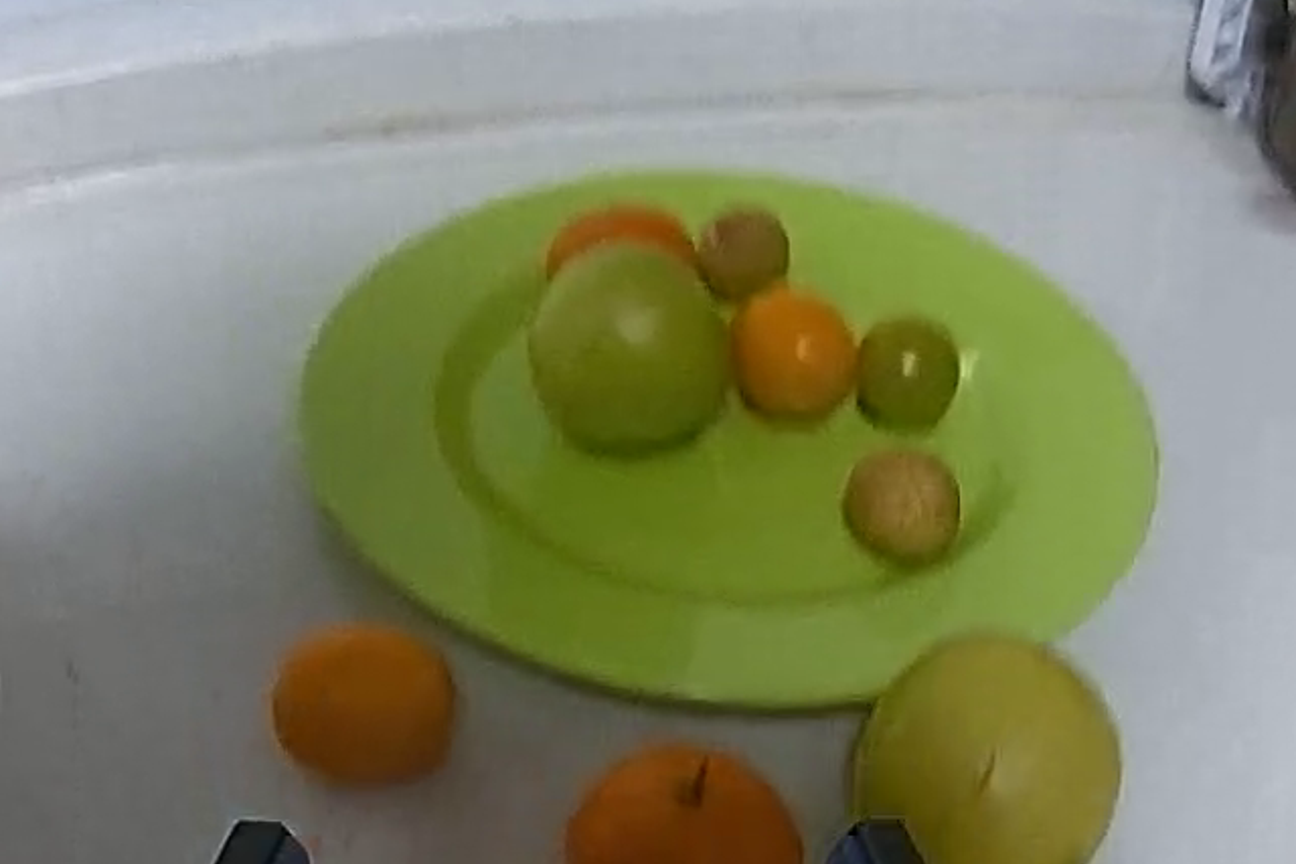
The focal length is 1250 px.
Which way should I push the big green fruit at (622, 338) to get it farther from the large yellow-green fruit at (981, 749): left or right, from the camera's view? Left
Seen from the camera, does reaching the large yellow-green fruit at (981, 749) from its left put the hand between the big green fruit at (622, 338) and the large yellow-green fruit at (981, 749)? Yes
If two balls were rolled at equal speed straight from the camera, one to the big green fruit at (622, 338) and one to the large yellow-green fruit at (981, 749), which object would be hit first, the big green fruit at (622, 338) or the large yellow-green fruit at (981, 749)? The large yellow-green fruit
